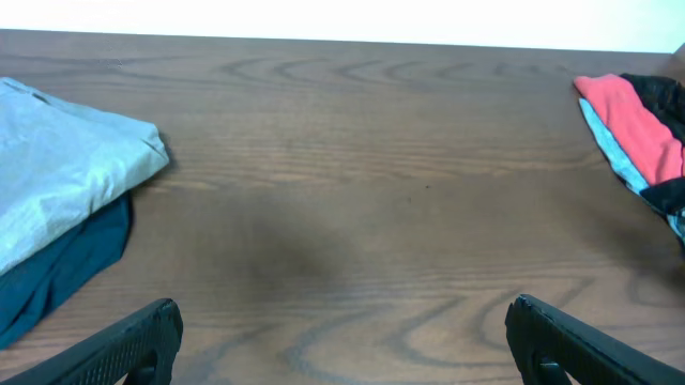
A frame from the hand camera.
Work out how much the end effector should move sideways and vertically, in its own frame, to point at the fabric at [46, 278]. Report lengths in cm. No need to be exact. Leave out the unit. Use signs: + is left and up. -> (+29, -15)
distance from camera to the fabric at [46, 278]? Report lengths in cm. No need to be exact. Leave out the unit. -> 34
